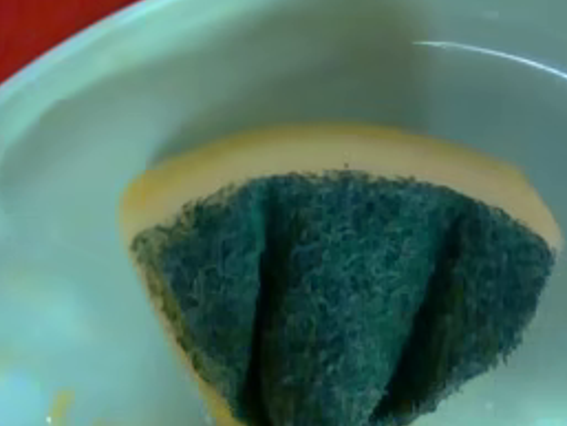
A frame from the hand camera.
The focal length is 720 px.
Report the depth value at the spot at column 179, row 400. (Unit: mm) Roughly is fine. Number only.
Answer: 115
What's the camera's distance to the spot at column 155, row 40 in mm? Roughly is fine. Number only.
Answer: 99
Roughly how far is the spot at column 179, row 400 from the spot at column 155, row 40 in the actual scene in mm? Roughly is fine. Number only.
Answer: 56
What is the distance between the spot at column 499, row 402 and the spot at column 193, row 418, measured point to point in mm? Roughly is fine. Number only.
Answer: 53
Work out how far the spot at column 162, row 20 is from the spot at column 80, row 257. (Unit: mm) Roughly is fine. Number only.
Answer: 36
